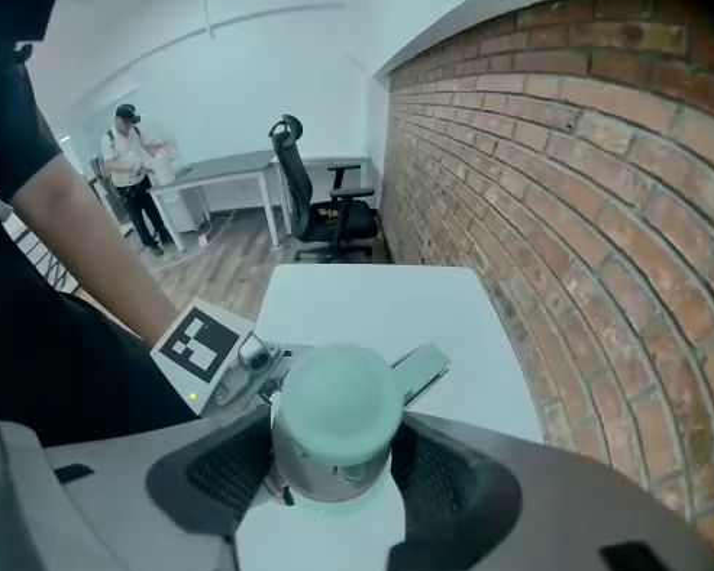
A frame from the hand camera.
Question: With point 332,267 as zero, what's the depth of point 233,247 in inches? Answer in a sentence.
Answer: Point 233,247 sits deeper in the scene than point 332,267, by 56.0 inches.

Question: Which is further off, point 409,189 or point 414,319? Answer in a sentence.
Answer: Of point 409,189 and point 414,319, the more distant from the viewpoint is point 409,189.

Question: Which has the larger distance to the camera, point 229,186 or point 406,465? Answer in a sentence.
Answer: Between point 229,186 and point 406,465, the more distant from the lens is point 229,186.

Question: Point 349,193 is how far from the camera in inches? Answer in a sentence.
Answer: From the lens, point 349,193 is about 44.7 inches away.

